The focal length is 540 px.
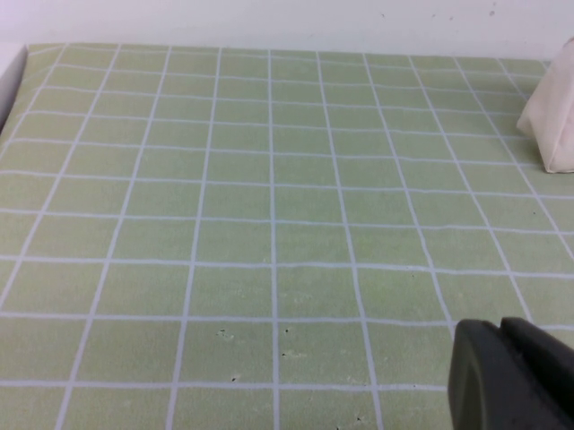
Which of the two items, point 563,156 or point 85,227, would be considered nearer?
point 85,227

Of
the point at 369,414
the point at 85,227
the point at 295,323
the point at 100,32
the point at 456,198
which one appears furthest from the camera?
the point at 100,32

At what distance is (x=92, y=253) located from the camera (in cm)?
34.1

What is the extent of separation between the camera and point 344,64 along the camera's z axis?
58.2cm

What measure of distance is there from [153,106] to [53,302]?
0.233 m

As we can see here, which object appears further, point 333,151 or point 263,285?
point 333,151

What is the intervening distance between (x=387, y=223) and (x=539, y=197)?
0.128 m

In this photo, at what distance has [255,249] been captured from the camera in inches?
13.90

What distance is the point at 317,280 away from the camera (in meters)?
0.335

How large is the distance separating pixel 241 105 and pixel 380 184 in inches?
6.34

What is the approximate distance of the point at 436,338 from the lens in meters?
0.307

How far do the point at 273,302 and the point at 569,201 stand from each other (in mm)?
251

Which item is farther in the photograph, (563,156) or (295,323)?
(563,156)

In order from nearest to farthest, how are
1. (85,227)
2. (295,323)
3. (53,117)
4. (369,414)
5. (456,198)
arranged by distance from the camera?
(369,414), (295,323), (85,227), (456,198), (53,117)

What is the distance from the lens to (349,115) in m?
0.498

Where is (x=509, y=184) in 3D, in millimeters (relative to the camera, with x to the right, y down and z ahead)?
(177, -29, 427)

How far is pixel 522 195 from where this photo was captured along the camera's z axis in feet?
1.367

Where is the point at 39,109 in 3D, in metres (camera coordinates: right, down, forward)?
(-0.210, -0.097, 0.469)

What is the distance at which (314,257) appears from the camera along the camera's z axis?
350mm

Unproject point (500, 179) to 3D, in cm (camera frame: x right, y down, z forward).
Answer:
(17.2, -3.4, 43.2)

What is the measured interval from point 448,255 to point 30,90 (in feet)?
1.289

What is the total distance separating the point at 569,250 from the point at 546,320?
0.242 feet

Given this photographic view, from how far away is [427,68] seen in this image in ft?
1.923
